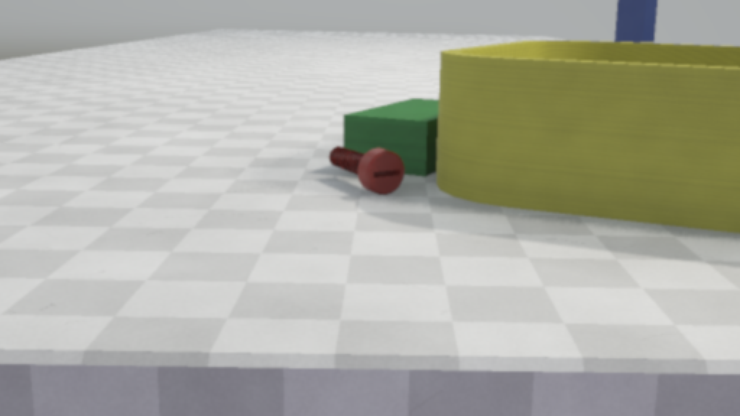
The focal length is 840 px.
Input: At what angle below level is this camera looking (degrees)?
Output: 14
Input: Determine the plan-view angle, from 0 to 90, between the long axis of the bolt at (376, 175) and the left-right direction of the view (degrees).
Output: 61
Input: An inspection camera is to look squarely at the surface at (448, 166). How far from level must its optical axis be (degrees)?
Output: 0
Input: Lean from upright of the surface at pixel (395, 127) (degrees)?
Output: 0
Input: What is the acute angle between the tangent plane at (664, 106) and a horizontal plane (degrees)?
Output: 90
